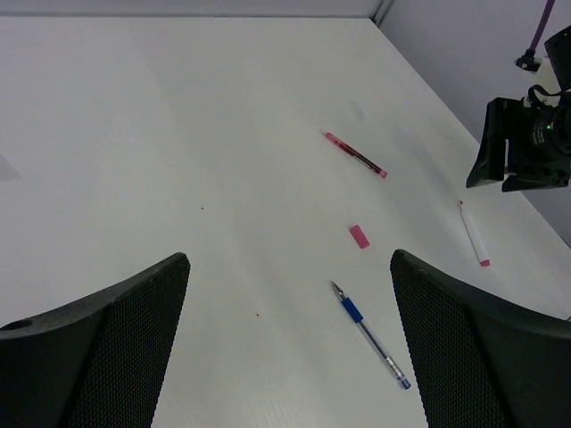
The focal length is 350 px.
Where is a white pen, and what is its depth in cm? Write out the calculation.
Pixel: (467, 218)
Endpoints: (460, 201), (486, 266)
Apparent span = sqrt((486 - 460)**2 + (266 - 201)**2) = 70 px
Real span ~ 11.3 cm
Distance = focal length * real span / apparent span = 350 * 11.3 / 70 = 56.5 cm
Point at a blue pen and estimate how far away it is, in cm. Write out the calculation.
Pixel: (351, 309)
Endpoints: (331, 281), (408, 387)
Apparent span = sqrt((408 - 331)**2 + (387 - 281)**2) = 131 px
Real span ~ 13.8 cm
Distance = focal length * real span / apparent span = 350 * 13.8 / 131 = 36.9 cm
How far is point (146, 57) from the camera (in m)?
0.51
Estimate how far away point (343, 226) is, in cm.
46.0
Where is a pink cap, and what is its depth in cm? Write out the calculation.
Pixel: (355, 231)
Endpoints: (353, 227), (366, 247)
Apparent span = sqrt((366 - 353)**2 + (247 - 227)**2) = 24 px
Real span ~ 3.1 cm
Distance = focal length * real span / apparent span = 350 * 3.1 / 24 = 45.2 cm
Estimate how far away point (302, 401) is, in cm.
33.3
